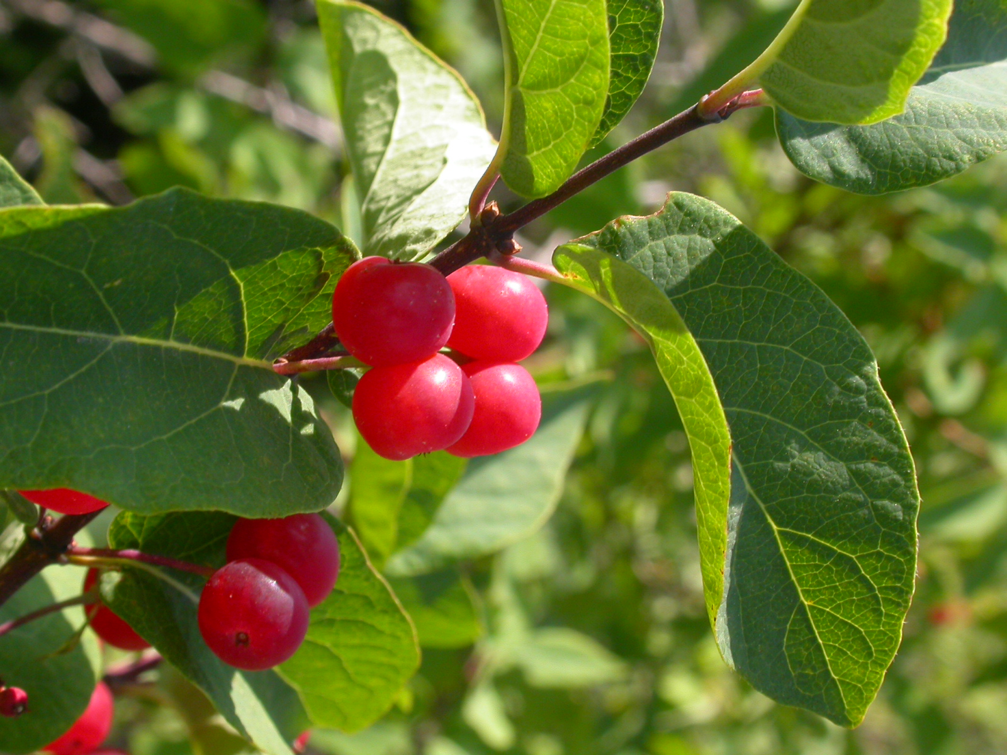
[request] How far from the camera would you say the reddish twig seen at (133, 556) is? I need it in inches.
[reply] 3.8 inches
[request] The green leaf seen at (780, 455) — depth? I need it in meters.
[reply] 0.090 meters
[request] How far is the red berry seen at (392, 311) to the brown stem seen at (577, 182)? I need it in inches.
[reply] 0.6 inches
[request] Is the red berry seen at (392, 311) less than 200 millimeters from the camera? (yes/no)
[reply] yes
